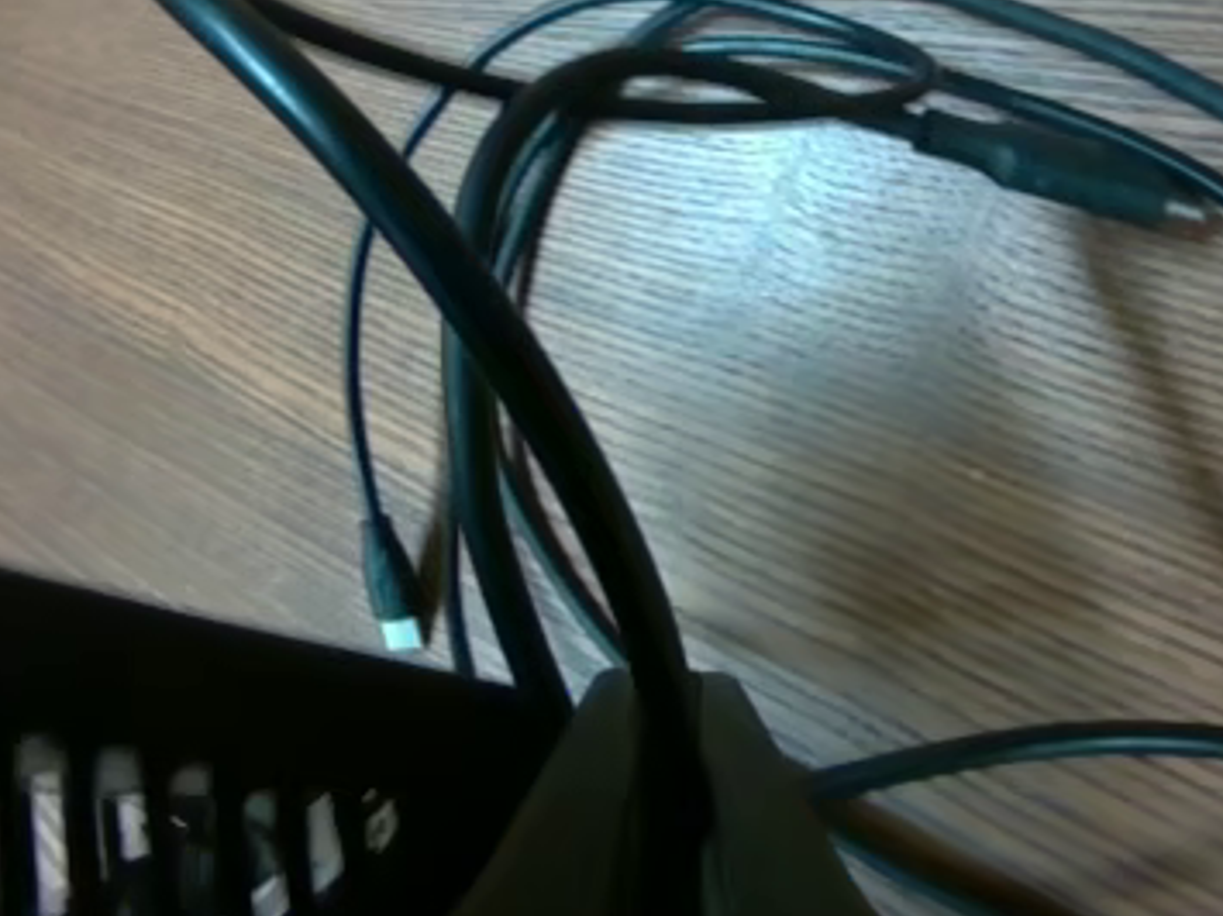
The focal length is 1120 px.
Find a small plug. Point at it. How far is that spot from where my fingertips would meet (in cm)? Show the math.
Where the fingertips would meet: at (669, 723), depth: about 9.5 cm
Small plug: at (1045, 163), depth: about 15.8 cm
Forward = object depth - fingertip depth = 15.8 - 9.5 = 6.3 cm
Right of the fingertips: about 5.3 cm
Down from the fingertips: about -5.6 cm
Straight-line distance = sqrt(forward^2 + right^2 + down^2) = sqrt(6.3^2 + 5.3^2 + (-5.6)^2) = 10.0 cm
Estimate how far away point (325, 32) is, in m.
0.27
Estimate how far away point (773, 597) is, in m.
0.18
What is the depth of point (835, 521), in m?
0.18
